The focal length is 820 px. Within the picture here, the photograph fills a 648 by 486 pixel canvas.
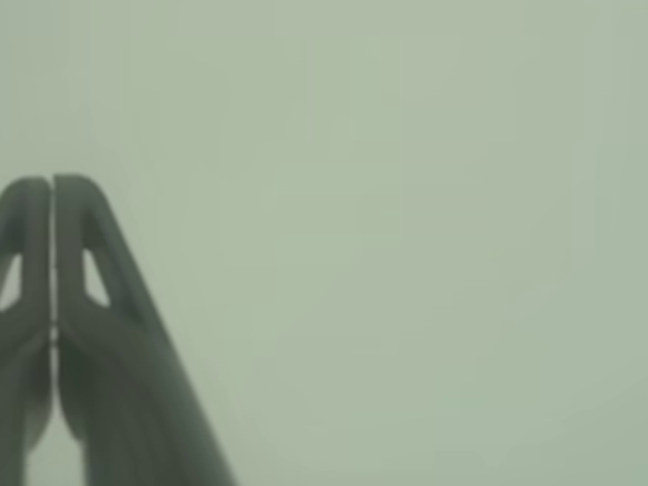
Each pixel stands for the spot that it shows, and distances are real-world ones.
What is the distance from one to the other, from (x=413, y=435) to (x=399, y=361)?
0.130 m

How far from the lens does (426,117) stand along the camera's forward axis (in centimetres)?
71.4

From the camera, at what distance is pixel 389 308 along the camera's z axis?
87.4 cm

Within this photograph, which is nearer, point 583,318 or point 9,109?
point 9,109

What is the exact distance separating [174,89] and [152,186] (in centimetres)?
10.7

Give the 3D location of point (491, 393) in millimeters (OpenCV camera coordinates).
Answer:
(161, 148, 978)

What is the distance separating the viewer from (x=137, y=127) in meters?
0.681

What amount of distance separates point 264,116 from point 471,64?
16.1 centimetres

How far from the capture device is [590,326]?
0.916 meters

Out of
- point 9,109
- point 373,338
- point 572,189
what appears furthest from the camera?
point 373,338

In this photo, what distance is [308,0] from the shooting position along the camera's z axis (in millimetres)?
618

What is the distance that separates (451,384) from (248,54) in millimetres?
461

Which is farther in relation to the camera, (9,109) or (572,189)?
(572,189)

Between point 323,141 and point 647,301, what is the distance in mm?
366

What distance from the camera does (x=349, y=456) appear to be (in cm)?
104.8

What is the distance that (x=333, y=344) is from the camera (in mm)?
905

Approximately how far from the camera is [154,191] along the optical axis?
28.88 inches

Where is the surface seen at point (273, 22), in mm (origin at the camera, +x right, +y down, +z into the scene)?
(-34, -165, 626)

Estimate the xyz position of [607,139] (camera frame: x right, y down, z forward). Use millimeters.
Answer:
(220, -88, 754)

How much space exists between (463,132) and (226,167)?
19.3cm

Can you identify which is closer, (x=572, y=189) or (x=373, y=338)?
(x=572, y=189)

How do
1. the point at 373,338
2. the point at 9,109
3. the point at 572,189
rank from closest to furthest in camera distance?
the point at 9,109, the point at 572,189, the point at 373,338

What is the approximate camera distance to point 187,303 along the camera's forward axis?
84.0 cm
